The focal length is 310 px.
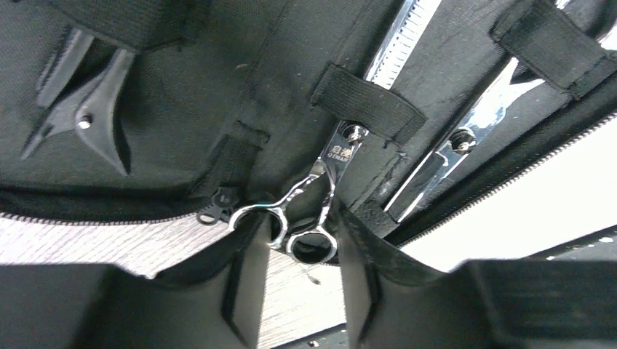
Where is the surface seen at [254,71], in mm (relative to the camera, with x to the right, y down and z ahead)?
(-18, -35, 106)

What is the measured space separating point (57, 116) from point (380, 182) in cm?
11.3

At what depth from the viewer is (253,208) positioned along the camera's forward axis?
0.134 metres

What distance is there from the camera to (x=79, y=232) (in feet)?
0.544

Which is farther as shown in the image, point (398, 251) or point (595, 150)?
point (595, 150)

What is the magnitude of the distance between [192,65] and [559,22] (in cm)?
11.5

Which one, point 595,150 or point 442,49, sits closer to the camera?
point 442,49

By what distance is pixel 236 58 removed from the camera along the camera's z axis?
0.103 meters

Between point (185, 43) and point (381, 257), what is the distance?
85mm

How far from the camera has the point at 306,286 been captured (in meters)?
0.195

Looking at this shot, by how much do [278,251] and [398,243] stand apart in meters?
0.065

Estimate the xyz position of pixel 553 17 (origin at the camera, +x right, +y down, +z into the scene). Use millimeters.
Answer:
(74, -48, 94)

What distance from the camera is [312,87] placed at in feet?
0.357

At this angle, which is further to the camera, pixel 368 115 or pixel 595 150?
pixel 595 150

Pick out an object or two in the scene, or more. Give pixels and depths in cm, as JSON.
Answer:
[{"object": "black hair clip", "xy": [81, 109], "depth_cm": 8.2}]

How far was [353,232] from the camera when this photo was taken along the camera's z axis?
10.7cm

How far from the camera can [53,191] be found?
0.105m

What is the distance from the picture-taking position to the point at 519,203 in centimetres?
15.2
